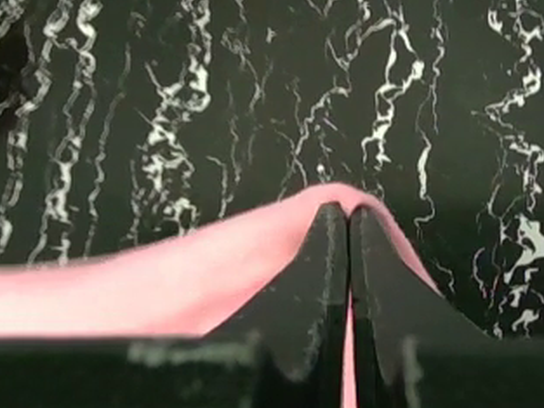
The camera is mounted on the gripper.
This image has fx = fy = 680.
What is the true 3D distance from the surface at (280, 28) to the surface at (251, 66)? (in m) approximately 0.051 metres
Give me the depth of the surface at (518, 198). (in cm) approximately 55.3 centimetres
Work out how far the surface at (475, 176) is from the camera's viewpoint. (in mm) approximately 571 millimetres
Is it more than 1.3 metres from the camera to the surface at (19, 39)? no
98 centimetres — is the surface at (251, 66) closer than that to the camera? yes
